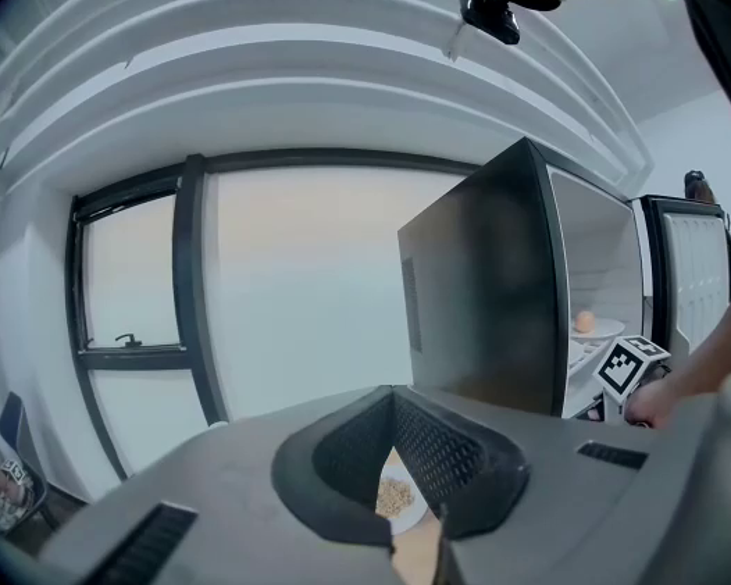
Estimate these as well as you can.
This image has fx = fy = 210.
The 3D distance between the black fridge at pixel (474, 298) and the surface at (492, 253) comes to 6.2 cm.
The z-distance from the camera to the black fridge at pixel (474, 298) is 23.3 cm.
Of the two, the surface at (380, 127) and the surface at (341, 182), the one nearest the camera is the surface at (380, 127).
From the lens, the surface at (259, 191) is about 85.3 cm away.
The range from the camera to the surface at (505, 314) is 18.7 cm.
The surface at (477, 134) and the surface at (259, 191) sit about 105.7 cm from each other.
